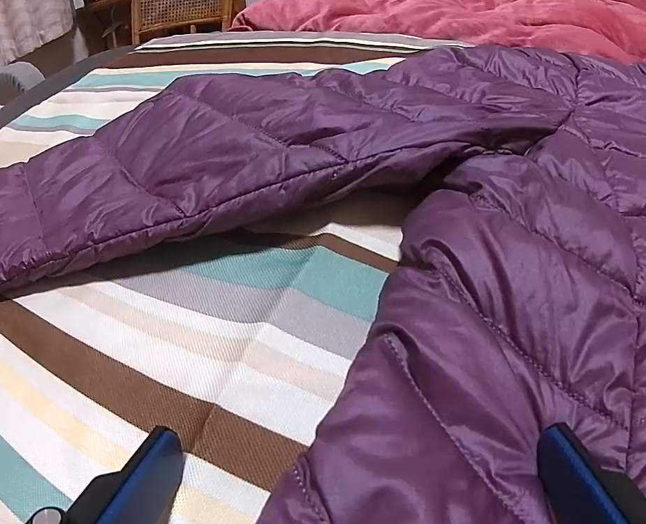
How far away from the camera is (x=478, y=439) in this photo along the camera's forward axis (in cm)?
9.0

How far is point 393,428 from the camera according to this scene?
91mm

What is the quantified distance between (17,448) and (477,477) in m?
0.147

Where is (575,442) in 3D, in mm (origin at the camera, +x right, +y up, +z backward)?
(58, -41, -80)

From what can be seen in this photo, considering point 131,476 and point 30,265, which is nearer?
point 131,476

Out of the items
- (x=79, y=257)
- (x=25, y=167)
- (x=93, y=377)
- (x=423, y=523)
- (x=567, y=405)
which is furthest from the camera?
(x=25, y=167)

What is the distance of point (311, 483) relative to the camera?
8.5 cm

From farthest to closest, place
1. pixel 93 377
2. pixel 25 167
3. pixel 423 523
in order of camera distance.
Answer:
pixel 25 167 → pixel 93 377 → pixel 423 523

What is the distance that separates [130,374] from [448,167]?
5.79 inches

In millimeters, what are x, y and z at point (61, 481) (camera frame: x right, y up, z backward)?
(-85, -66, -104)

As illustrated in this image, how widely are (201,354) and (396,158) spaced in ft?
0.340

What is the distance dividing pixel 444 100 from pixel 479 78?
0.052m

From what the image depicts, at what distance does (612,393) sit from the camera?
98 mm

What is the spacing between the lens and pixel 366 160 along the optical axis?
16.6 cm

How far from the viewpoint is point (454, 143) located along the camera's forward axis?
0.554ft

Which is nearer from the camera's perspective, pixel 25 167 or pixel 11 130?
pixel 25 167

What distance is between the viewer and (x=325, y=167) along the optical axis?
167 mm

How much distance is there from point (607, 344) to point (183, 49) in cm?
49.1

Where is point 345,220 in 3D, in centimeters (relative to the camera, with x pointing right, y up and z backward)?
(0.9, 1.7, -17.7)

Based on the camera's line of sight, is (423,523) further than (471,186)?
No

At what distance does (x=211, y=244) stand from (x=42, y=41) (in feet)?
5.597

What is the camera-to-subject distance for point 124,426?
119 mm

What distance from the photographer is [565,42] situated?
40.5 centimetres
